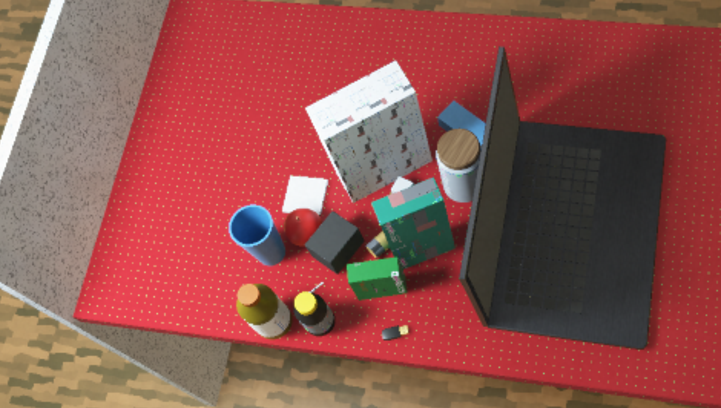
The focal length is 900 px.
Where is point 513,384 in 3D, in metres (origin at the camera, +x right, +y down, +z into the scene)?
(0.335, 0.396, 1.942)

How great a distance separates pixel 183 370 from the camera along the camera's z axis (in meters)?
1.853

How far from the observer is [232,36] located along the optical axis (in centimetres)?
158.9

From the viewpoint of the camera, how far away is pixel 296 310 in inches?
50.25

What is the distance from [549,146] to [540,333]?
0.299 meters

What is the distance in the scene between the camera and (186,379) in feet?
6.142

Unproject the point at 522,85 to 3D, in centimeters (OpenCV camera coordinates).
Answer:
(26.2, -19.2, 144.7)

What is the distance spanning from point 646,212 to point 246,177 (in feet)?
2.076

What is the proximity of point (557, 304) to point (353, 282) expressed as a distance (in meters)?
0.296

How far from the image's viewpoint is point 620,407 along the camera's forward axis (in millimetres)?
1881

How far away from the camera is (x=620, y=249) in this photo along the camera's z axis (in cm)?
129.5

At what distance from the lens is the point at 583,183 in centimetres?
134.6

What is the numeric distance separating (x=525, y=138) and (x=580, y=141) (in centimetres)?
8.5

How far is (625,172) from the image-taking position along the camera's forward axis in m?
1.342

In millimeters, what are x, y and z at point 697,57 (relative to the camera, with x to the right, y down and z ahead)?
(535, -233, 1410)

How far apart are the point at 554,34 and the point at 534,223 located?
1.125 feet

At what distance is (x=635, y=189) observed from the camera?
4.356 feet
